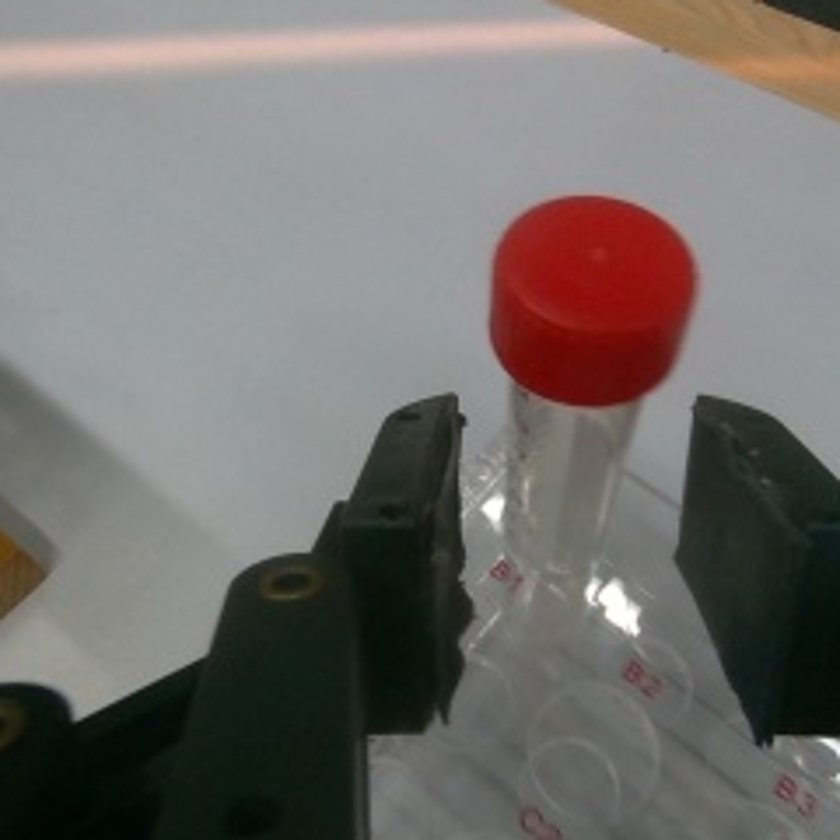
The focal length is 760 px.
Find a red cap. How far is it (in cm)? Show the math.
Position in the image: (596, 271)
Endpoints: (584, 405), (600, 199)
Size in the image = √((600 - 584)² + (405 - 199)²) = 207 px
True size ≈ 2.1 cm
Depth = focal length × true size / size in the image = 760 × 2.1 / 207 = 7.7 cm
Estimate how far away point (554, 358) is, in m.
0.07
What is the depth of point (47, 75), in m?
0.31
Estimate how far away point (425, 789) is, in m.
0.16
